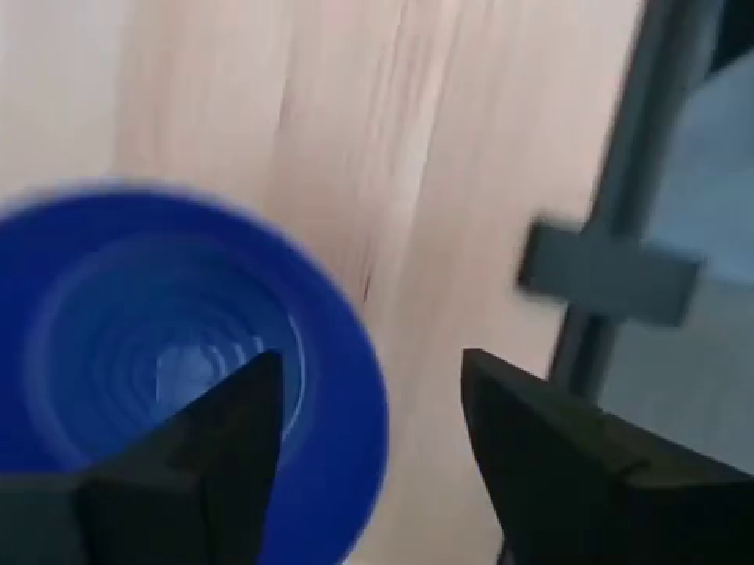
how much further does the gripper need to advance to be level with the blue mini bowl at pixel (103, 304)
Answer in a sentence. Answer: Along the tool axis, the blue mini bowl at pixel (103, 304) sits beyond the tool tip by 2.1in.
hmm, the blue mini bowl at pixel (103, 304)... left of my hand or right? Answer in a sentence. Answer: The blue mini bowl at pixel (103, 304) is positioned to the gripper's left.
